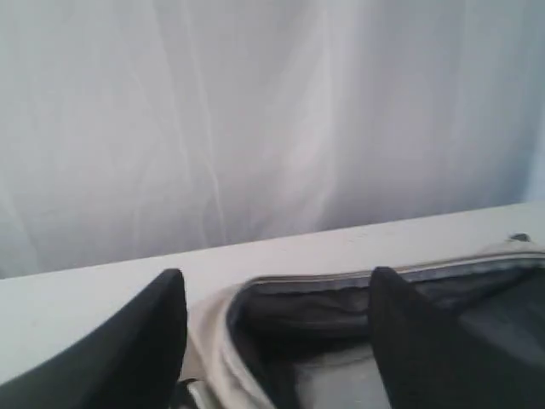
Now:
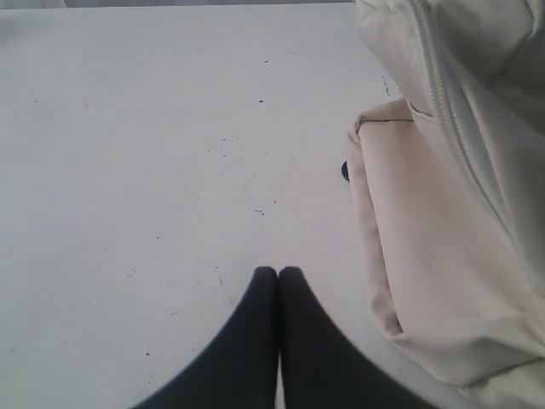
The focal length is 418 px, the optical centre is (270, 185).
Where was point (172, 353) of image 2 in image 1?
out of view
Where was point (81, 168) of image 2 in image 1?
out of view
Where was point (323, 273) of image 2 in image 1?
out of view
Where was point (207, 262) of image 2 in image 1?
out of view
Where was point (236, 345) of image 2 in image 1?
on the gripper
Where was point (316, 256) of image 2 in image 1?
out of view
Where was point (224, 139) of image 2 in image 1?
out of view
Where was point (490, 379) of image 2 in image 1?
out of view
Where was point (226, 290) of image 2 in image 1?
out of view
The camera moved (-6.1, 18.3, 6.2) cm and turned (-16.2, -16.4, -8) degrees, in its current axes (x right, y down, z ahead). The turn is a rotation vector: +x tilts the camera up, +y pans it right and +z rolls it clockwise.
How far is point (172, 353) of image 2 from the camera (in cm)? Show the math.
Match in image 1: out of view, so can't triangulate
Estimated depth ≈ 23.9 cm
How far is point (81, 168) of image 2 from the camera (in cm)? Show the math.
Match in image 1: out of view, so can't triangulate
Estimated depth ≈ 37.1 cm
